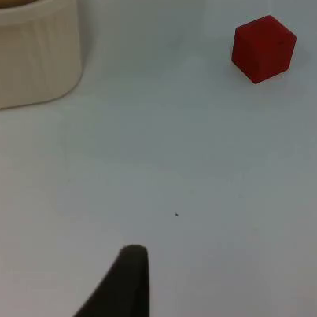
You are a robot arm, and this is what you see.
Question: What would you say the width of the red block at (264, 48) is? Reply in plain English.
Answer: A grasp on the red block at (264, 48) requires a jaw opening of about 7.9 centimetres.

